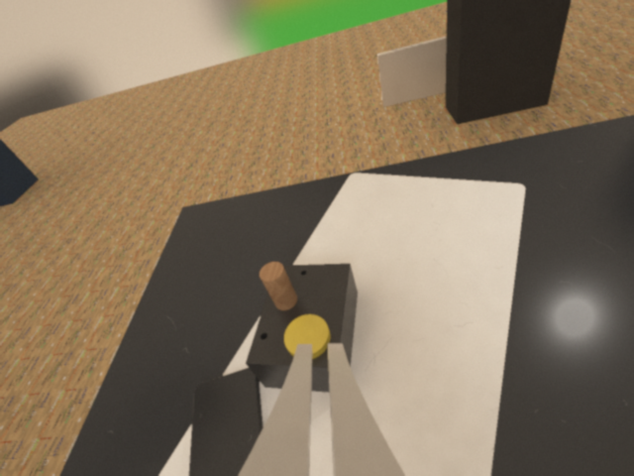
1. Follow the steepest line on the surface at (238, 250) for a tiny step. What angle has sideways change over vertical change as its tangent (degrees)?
approximately 90°
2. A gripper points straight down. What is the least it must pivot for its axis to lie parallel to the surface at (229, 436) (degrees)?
approximately 90°
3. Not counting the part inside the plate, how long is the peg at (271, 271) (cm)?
approximately 5 cm
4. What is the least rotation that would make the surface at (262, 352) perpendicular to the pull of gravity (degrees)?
approximately 0°
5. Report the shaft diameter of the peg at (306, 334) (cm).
approximately 4 cm
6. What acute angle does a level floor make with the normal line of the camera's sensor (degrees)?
approximately 42°
